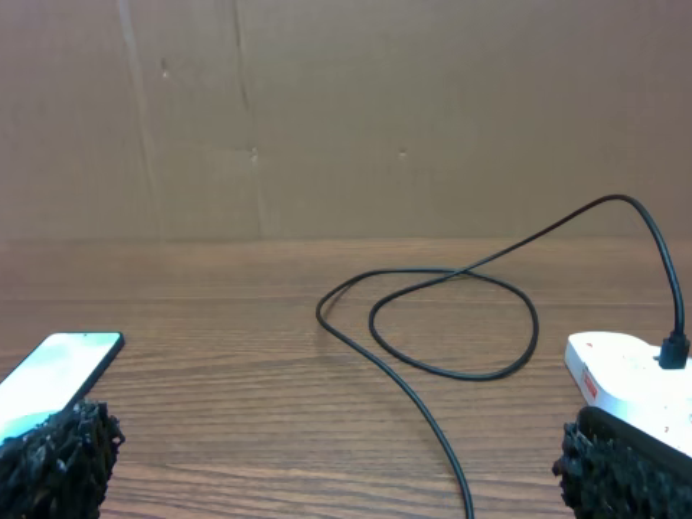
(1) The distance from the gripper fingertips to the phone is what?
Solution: About 387 mm
